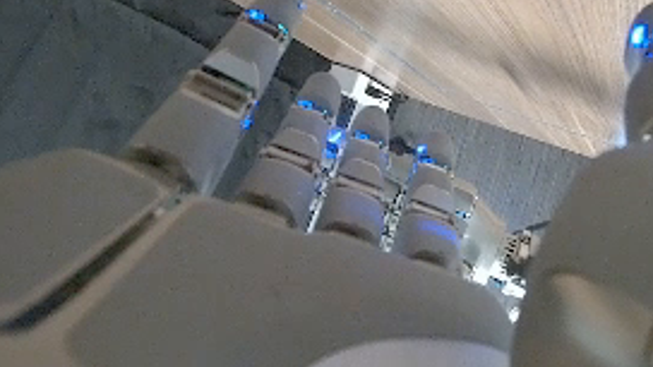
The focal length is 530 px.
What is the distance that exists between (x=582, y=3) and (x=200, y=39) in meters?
0.731

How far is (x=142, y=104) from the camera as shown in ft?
2.996

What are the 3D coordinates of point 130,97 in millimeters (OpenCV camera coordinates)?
(-286, -129, 890)

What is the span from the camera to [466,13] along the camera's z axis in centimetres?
39.7

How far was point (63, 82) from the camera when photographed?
81.3 centimetres

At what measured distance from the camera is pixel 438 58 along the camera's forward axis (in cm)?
60.8

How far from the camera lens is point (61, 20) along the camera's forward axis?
763 millimetres

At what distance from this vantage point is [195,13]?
2.900ft

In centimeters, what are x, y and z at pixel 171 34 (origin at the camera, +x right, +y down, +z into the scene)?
(-23.0, -21.8, 87.6)

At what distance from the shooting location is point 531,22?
35.6cm

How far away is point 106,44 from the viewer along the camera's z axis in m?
0.820

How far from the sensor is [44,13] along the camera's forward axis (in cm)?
74.4

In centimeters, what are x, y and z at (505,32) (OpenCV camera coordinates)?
(14.5, -11.3, 40.3)
